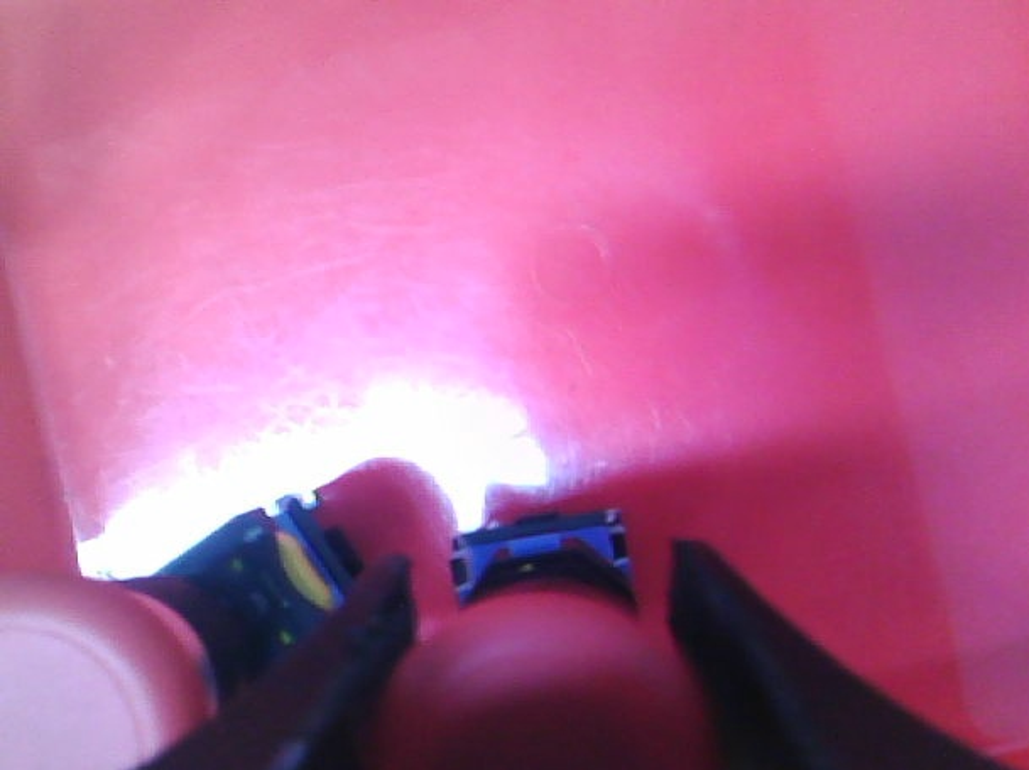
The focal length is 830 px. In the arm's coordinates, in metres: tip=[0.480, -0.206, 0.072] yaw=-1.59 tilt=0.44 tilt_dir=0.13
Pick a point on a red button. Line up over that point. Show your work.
Red button: pixel (541, 677)
Where the gripper would land: (556, 614)
Gap right in the image ~ 0.001 m
Gap up in the image ~ 0.000 m
Image right, in the arm's axes = (cos(yaw), sin(yaw)) = (cos(-1.59), sin(-1.59)) = (-0.019, -1.000)
Image up, in the arm's axes = (-sin(yaw), cos(yaw)) = (1.000, -0.019)
Move = gap right * image right + gap up * image up = 0.001 * (-0.019, -1.000) + 0.000 * (1.000, -0.019) = (0.000, -0.001) m
Target = tip + move = (0.480, -0.206) + (0.000, -0.001) = (0.480, -0.207) m
Distance to move = sqrt(0.000**2 + (-0.001)**2) = 0.001 m
Lined up to begin with (within 0.02 m)? 0.001 < 0.02, so yes
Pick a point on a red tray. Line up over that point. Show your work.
Red tray: pixel (676, 254)
Where the gripper would land: (556, 614)
Gap right in the image ~ 0.023 m
Gap up in the image ~ 0.059 m
Image right, in the arm's axes = (cos(yaw), sin(yaw)) = (cos(-1.59), sin(-1.59)) = (-0.019, -1.000)
Image up, in the arm's axes = (-sin(yaw), cos(yaw)) = (1.000, -0.019)
Move = gap right * image right + gap up * image up = 0.023 * (-0.019, -1.000) + 0.059 * (1.000, -0.019) = (0.059, -0.024) m
Target = tip + move = (0.480, -0.206) + (0.059, -0.024) = (0.539, -0.230) m
Distance to move = sqrt(0.059**2 + (-0.024)**2) = 0.064 m
Lined up to begin with (within 0.02 m)? 0.064 >= 0.02, so no
